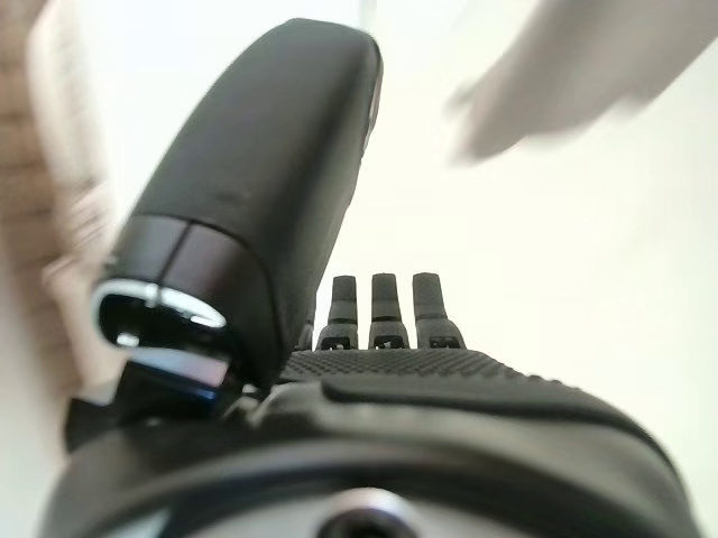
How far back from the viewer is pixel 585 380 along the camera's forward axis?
26.0 cm
